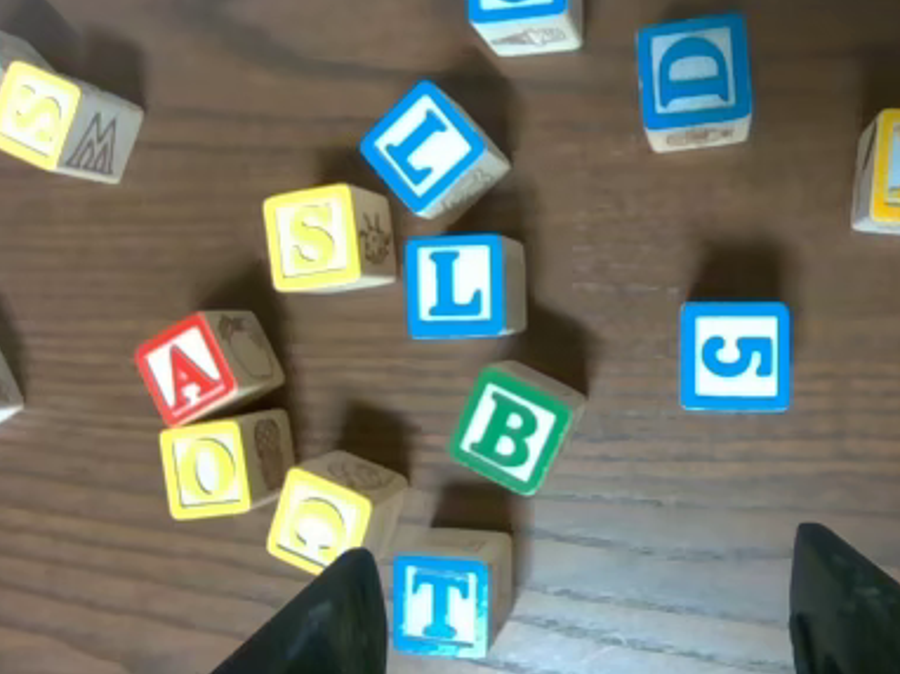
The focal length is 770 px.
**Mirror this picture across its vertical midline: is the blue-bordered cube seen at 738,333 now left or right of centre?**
left

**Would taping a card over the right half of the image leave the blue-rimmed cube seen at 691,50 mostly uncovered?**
no

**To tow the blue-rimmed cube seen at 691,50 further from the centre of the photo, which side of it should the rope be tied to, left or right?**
right

